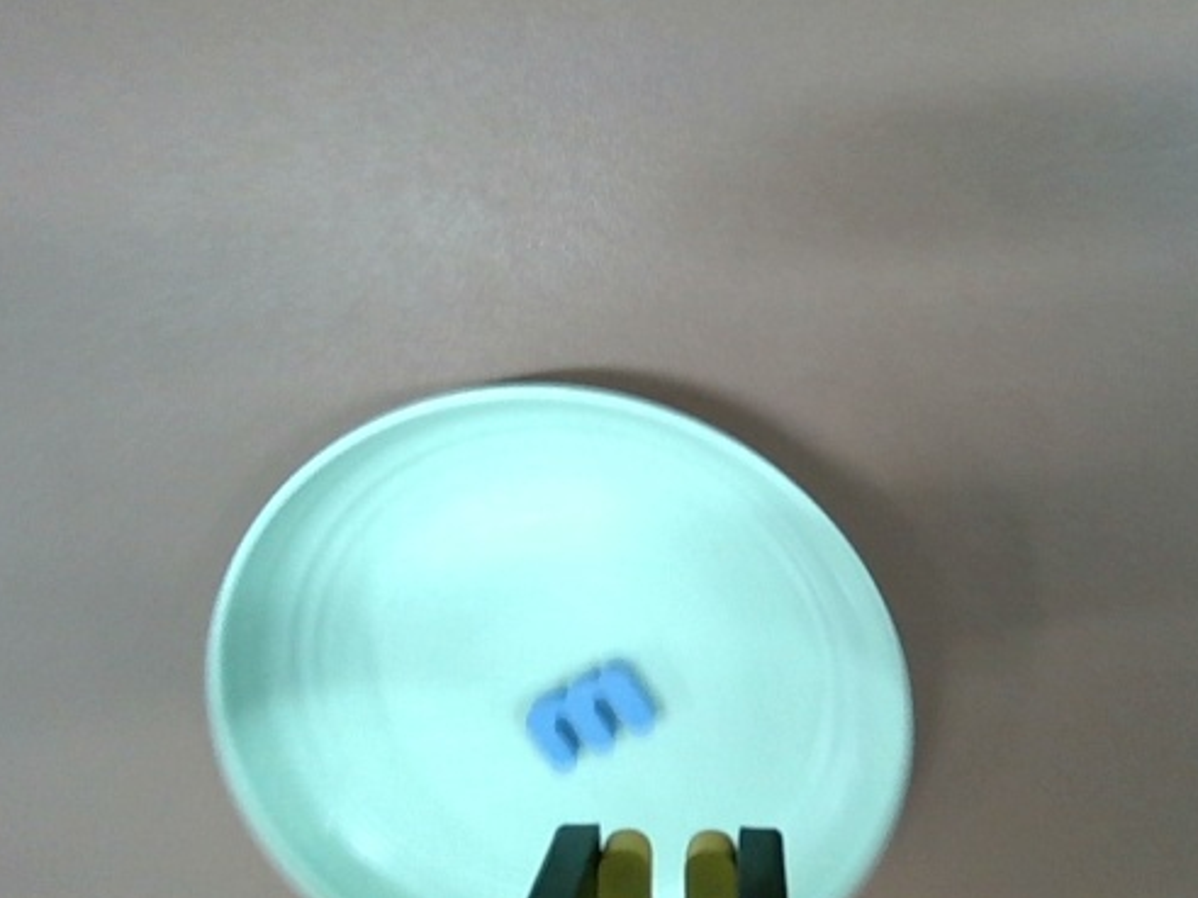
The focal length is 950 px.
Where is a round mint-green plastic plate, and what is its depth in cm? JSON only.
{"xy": [505, 541], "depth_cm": 26.9}
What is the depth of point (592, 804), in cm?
29.8
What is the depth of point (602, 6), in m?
0.228
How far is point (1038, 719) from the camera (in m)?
0.290
